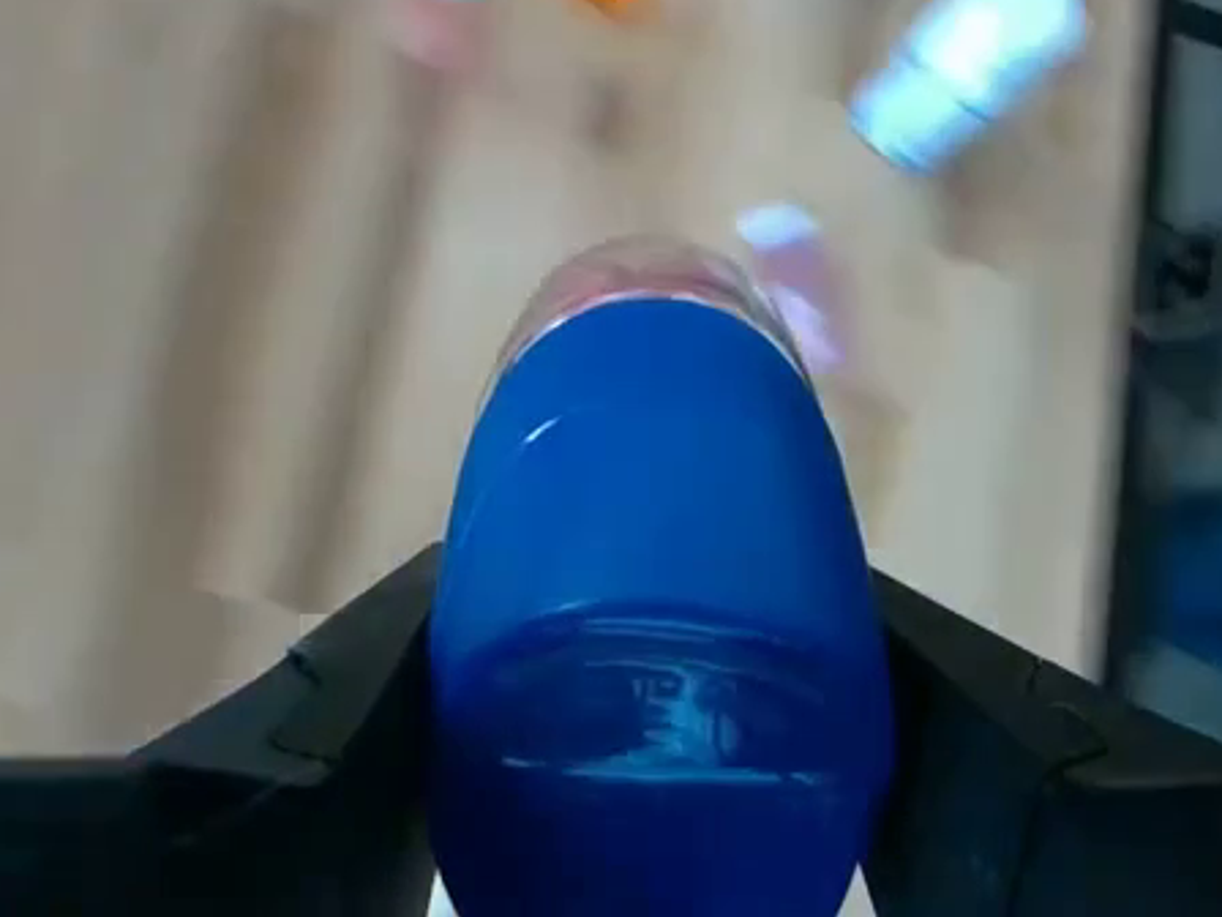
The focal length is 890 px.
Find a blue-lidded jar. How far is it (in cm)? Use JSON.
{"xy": [656, 642], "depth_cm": 6.8}
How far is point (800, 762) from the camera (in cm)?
7.0
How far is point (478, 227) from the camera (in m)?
0.361
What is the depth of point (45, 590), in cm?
31.6
